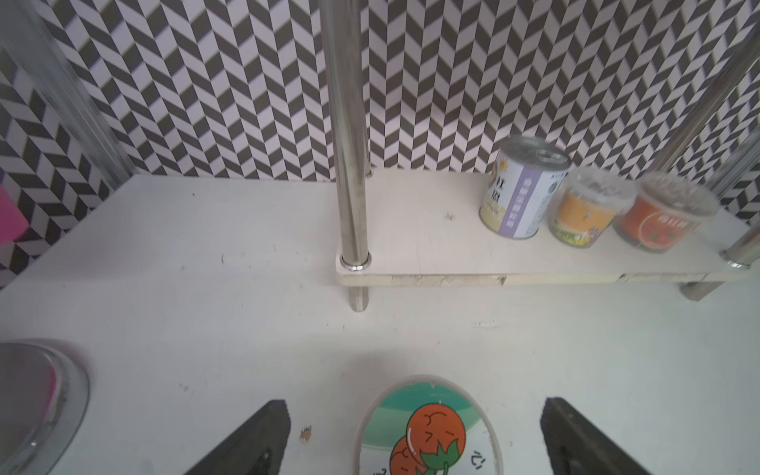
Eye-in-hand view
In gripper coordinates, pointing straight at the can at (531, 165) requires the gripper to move up.
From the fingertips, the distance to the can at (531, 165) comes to 25 centimetres.
